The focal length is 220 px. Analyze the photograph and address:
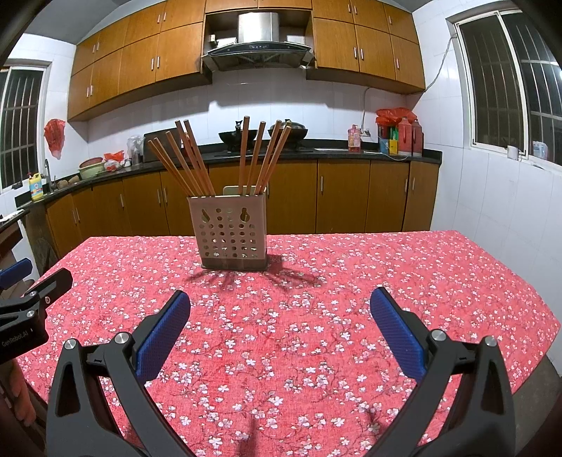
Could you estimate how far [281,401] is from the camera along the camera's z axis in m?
0.16

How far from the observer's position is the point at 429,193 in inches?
61.27

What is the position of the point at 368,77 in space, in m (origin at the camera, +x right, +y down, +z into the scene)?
(0.759, -1.301, 1.424)

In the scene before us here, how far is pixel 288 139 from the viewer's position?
155.0 cm

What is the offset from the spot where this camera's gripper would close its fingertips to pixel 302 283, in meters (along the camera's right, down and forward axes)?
(0.034, 0.054, 0.218)

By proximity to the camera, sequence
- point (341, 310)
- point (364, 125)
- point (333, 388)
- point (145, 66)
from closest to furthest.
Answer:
point (333, 388)
point (341, 310)
point (145, 66)
point (364, 125)

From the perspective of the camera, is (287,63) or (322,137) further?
(322,137)

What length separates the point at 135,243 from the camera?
0.48 meters

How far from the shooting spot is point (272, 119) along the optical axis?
1772mm

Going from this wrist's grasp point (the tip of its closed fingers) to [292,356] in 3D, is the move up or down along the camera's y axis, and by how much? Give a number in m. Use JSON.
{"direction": "down", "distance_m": 0.109}

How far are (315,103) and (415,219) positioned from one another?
54.13 inches

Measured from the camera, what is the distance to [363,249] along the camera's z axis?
0.45m

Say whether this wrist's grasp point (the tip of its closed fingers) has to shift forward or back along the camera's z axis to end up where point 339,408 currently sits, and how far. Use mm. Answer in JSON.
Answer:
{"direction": "forward", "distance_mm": 20}

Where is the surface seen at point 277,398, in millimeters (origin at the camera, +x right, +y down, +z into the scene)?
(-3, 168, 165)

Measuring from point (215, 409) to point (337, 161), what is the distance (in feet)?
4.89

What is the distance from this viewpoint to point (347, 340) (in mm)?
233

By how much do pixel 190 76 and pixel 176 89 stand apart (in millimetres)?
347

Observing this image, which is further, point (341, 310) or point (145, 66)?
point (145, 66)

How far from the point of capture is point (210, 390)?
0.552 ft

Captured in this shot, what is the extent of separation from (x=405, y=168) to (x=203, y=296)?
169.0cm

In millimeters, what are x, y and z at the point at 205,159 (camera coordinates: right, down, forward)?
(-512, -468, 1361)

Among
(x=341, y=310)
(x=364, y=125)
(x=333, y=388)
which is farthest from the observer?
(x=364, y=125)

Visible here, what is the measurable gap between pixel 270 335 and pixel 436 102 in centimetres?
215.5

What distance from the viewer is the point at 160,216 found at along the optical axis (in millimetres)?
1453

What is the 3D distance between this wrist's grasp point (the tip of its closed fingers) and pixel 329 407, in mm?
146

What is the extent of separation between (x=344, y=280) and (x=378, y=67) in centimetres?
187.0

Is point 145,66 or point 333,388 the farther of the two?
point 145,66
